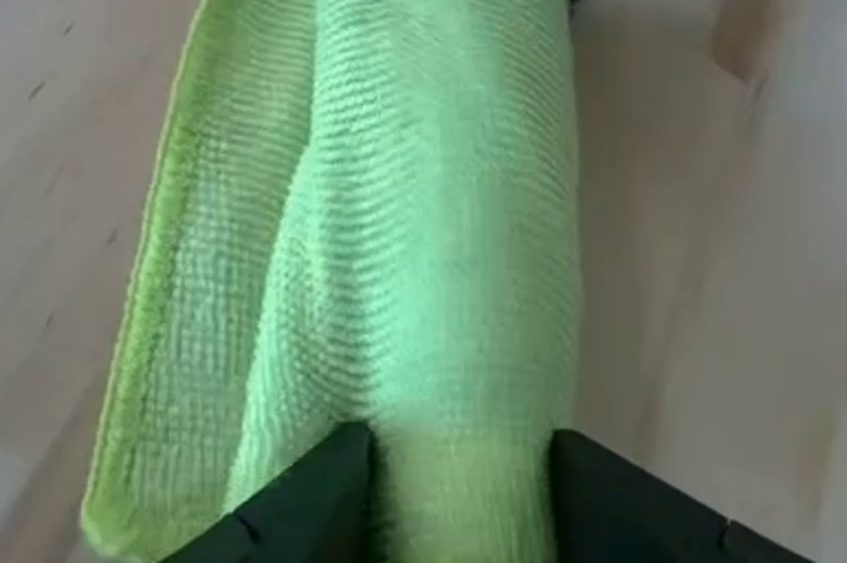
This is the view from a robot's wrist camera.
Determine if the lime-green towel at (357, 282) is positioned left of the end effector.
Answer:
Yes.
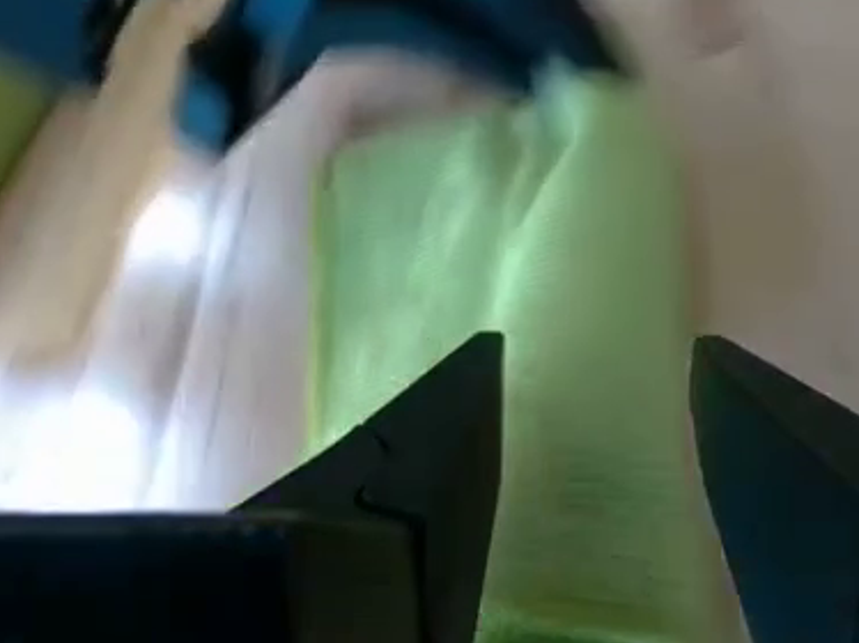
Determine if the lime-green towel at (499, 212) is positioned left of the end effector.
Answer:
Yes.
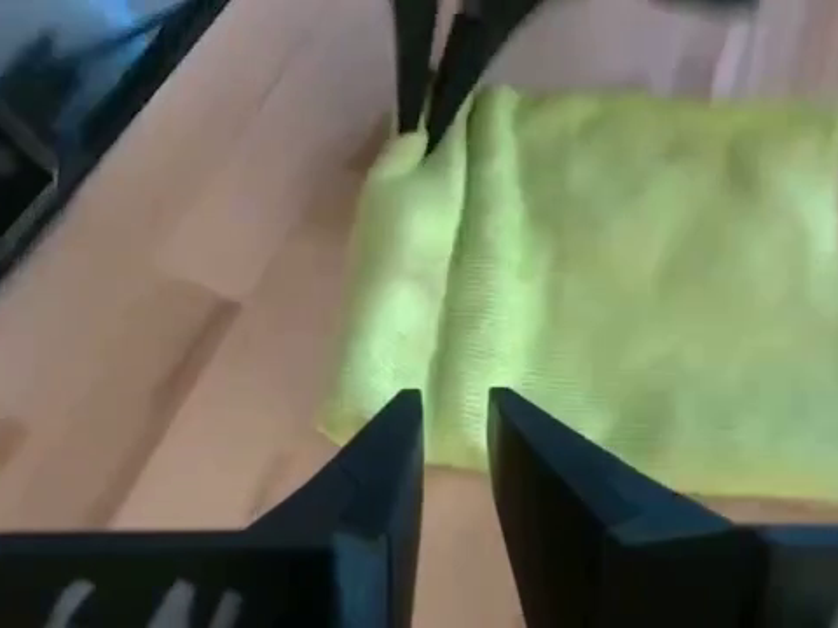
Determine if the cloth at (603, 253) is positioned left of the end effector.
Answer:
No.
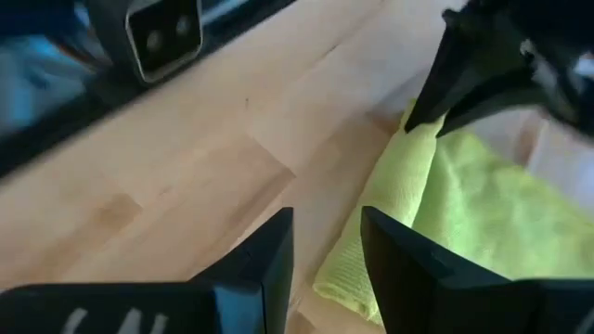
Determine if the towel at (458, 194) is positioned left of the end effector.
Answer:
No.
